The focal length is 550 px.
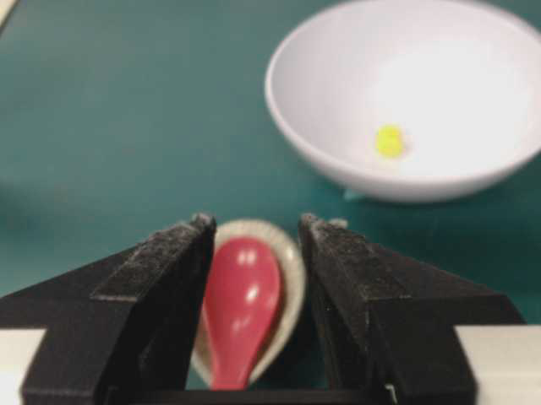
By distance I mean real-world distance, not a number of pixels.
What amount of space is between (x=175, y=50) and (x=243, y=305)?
0.845 feet

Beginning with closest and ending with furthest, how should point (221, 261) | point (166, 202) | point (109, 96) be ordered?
point (221, 261) → point (166, 202) → point (109, 96)

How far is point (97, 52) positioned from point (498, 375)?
1.449 feet

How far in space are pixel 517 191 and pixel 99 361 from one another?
0.303m

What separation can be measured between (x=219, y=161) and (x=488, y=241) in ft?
0.559

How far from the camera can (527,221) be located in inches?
12.14

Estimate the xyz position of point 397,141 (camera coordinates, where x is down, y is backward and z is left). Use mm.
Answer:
(-41, -323, -77)

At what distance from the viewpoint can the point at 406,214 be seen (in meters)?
0.319

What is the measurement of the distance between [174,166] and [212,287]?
11.3cm

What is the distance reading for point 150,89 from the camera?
1.356 feet

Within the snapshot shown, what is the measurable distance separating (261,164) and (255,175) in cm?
1.0

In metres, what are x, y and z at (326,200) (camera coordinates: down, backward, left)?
(-0.006, -0.331, -0.036)

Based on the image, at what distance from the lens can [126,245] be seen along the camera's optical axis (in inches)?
12.67

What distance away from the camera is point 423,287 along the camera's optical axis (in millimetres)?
96

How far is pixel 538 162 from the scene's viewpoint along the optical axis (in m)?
0.336

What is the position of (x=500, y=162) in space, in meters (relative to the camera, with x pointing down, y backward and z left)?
(-0.026, -0.296, -0.126)

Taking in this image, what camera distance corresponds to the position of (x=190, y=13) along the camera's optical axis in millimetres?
477

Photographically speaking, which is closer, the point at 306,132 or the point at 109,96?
the point at 306,132

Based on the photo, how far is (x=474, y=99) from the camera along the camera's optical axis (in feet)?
1.101

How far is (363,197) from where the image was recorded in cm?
32.9

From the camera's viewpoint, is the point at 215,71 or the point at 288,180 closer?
the point at 288,180

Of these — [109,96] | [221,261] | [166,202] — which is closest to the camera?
[221,261]

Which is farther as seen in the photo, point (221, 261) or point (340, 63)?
point (340, 63)
